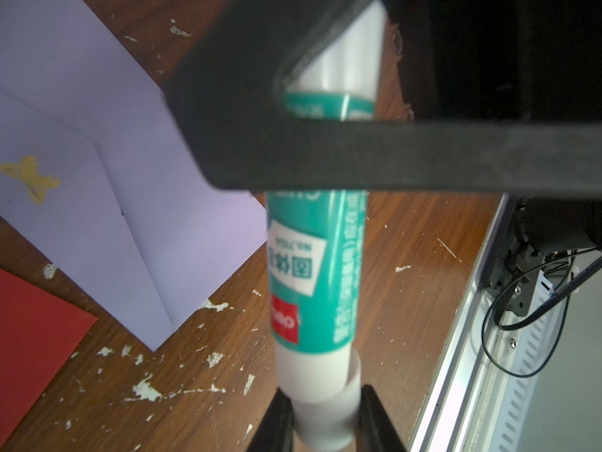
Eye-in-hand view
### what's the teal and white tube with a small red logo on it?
it's a glue stick.

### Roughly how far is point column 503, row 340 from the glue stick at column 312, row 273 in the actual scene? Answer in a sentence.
Point column 503, row 340 and the glue stick at column 312, row 273 sit about 0.317 meters from each other.

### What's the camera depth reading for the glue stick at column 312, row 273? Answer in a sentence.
From the lens, the glue stick at column 312, row 273 is about 0.055 meters away.

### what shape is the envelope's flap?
roughly triangular

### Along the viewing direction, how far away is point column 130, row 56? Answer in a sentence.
The range from the camera to point column 130, row 56 is 0.187 meters.

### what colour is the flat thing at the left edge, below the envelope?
red

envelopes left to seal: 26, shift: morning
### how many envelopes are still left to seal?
26 envelopes

